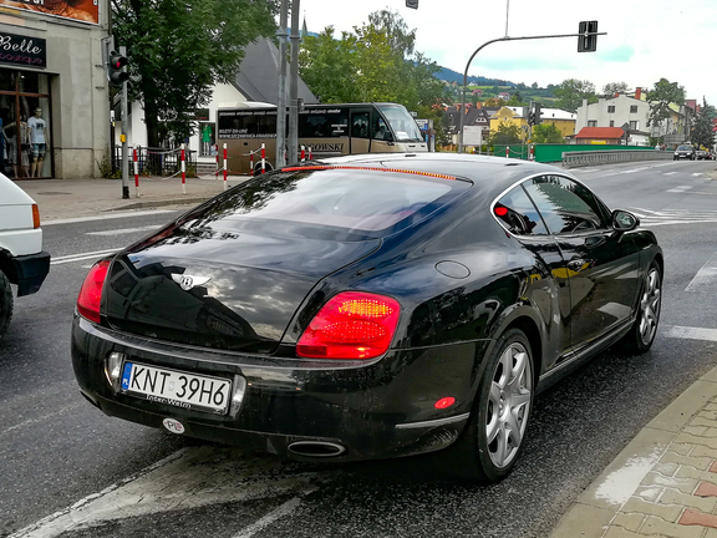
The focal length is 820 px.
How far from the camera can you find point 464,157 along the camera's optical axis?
4.84 meters

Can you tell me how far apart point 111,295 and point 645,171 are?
4708 centimetres

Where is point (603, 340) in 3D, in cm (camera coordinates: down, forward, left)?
(44, 502, -150)

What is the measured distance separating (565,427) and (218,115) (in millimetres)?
31209

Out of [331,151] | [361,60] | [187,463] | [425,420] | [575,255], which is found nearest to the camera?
[425,420]

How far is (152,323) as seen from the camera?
11.0 feet

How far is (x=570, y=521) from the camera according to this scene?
3246 mm

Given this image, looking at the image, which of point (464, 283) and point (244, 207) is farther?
point (244, 207)

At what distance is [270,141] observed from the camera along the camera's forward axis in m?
32.0

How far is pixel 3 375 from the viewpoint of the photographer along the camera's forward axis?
5.18 m

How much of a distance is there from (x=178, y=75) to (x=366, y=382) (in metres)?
27.0

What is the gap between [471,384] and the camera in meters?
3.38

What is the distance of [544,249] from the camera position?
4.20 meters

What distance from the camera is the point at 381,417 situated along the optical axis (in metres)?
3.11

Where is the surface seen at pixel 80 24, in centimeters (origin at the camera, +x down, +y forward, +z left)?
(-731, 2468, 831)

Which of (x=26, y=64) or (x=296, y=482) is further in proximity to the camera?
(x=26, y=64)

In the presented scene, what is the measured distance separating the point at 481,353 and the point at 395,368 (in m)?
0.49

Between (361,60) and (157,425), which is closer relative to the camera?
(157,425)

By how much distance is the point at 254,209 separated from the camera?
4.06 m

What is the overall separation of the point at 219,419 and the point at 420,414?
77 centimetres

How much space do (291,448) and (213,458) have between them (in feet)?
2.93

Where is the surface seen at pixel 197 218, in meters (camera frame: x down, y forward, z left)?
(-0.25, 4.09, 0.80)

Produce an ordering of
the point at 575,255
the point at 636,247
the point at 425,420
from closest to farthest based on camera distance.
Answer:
the point at 425,420
the point at 575,255
the point at 636,247
